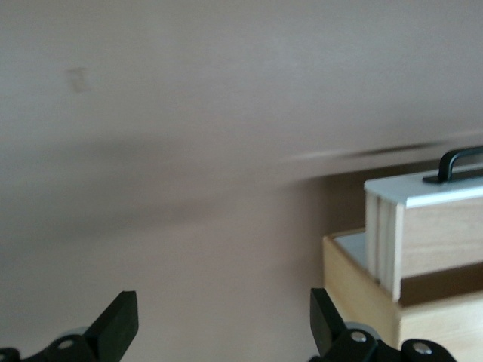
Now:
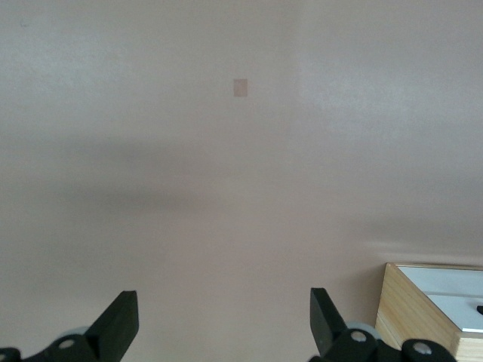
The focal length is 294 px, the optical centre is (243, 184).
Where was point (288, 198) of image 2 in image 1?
[190, 195]
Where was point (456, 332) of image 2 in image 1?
[395, 313]
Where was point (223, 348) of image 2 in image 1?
out of view
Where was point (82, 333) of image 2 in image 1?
on the gripper
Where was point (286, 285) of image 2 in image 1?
[219, 289]
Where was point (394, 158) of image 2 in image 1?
[300, 118]
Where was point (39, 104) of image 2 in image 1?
out of view
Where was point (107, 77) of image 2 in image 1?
out of view
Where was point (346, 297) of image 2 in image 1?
[289, 283]
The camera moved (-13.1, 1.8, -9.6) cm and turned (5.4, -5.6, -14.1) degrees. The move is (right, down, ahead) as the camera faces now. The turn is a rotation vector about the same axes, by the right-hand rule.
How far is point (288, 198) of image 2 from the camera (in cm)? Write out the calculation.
In image 1: (190, 195)
Lens distortion: small
Corrected for the turn = (190, 195) rotated by (-5.4, 5.6, 14.1) degrees = (214, 213)
Disparity in x = 214 - 288 = -74 px
Pixels from centre = 214 - 243 = -29 px
Depth = (focal length * move right - pixels from centre * move ahead) / disparity = (294 * (-13.1) - (-29) * (-9.6)) / (-74) = (-3851.4 - 278.4) / (-74) = -4129.8 / (-74) = 55.8 cm
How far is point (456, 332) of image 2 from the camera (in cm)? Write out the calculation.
In image 1: (395, 313)
Lens distortion: small
Corrected for the turn = (395, 313) rotated by (-5.4, 5.6, 14.1) degrees = (398, 397)
Disparity in y = 397 - 332 = 65 px
Pixels from centre = 397 - 184 = 213 px
Depth = (focal length * move down - pixels from centre * move ahead) / disparity = (294 * 1.8 - 213 * (-9.6)) / 65 = (529.2 - (-2044.8)) / 65 = 2574 / 65 = 39.6 cm
